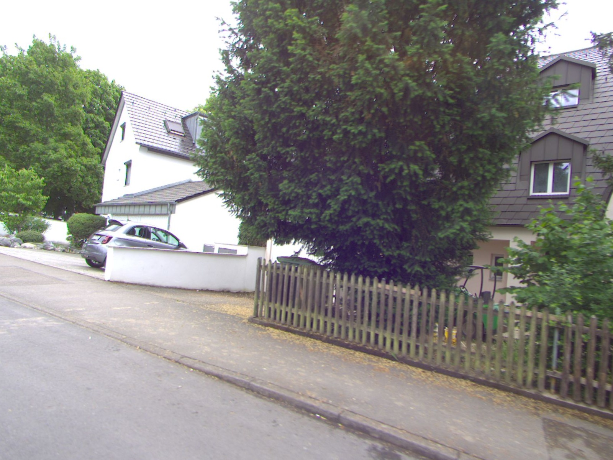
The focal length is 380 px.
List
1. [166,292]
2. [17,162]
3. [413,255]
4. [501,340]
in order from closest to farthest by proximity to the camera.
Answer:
[413,255] < [166,292] < [501,340] < [17,162]

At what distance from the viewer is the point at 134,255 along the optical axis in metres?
9.17

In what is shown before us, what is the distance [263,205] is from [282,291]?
163 centimetres

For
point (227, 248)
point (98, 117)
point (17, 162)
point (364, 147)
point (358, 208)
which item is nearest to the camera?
point (364, 147)

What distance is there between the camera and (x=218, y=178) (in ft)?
20.2

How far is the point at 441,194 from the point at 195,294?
6997 mm

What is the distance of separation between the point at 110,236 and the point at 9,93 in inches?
909

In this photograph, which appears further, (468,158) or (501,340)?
(501,340)

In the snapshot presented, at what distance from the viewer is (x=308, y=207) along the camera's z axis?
5798 mm

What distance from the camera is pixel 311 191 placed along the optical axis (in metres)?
5.78

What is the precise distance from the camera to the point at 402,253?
21.6ft

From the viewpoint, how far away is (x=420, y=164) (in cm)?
506

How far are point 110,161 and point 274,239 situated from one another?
2148 centimetres

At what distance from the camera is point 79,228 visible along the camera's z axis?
19993 millimetres

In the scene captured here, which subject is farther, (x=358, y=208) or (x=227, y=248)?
(x=227, y=248)

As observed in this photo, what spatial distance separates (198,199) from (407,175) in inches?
459

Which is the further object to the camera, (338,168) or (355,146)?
(338,168)

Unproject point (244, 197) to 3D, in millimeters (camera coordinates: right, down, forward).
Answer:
(-1031, -517, 6368)

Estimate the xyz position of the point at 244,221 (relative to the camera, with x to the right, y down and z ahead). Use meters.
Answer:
(-1.15, -0.14, 7.10)

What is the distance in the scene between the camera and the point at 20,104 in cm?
2669

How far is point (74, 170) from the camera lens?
27055 mm

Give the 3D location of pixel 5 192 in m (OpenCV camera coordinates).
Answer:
(-16.73, -1.98, 21.74)

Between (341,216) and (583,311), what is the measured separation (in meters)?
3.56
